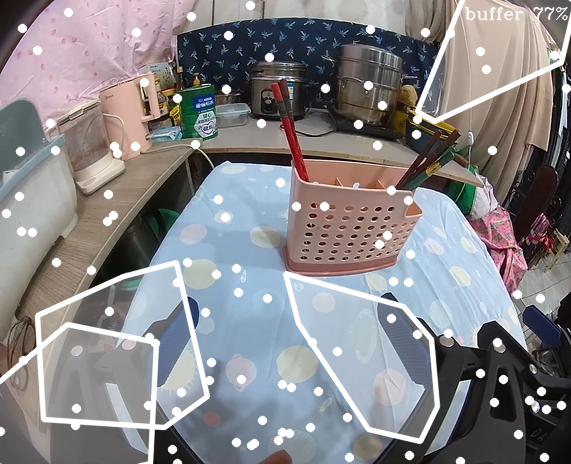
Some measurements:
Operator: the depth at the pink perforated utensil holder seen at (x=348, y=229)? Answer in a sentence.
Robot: The depth is 10.0 inches.
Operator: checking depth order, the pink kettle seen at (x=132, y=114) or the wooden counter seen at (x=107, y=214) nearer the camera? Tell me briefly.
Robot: Should be the wooden counter.
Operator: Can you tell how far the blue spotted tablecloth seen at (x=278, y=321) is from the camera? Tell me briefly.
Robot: Close to 10.0 inches.
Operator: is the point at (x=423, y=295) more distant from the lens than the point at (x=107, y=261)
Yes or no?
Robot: No.
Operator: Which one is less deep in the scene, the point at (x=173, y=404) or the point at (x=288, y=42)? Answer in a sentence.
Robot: The closer one is the point at (x=173, y=404).
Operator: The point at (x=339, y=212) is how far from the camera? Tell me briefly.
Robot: Close to 9.3 inches.
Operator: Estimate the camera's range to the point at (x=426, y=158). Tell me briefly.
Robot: Roughly 7.9 inches from the viewpoint.
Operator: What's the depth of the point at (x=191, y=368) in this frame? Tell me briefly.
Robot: Roughly 7.7 inches.
